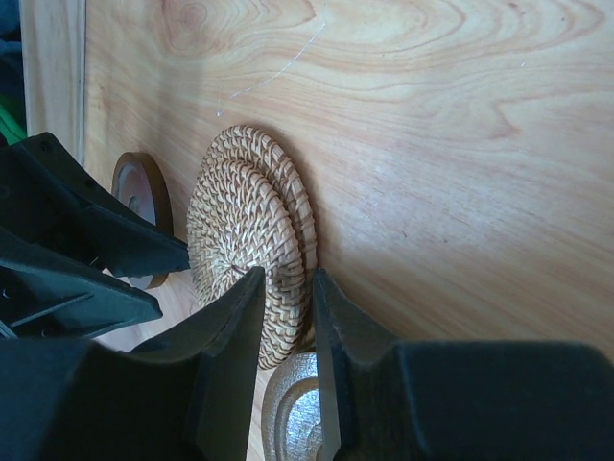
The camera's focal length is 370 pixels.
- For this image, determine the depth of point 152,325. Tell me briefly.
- The camera is separated from point 152,325 by 31.6 cm.
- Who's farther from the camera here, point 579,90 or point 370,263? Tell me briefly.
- Between point 370,263 and point 579,90, the one that lies farther from the camera is point 370,263.
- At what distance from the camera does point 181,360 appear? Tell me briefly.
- Point 181,360 sits 5.3 cm from the camera.
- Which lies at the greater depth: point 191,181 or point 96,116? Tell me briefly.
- Given point 191,181 and point 96,116, the farther one from the lens is point 96,116.
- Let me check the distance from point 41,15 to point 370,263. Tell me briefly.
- In the real scene, point 41,15 and point 370,263 are separated by 42.0 cm, point to point.
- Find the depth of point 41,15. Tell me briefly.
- Point 41,15 has a depth from the camera of 35.9 cm.
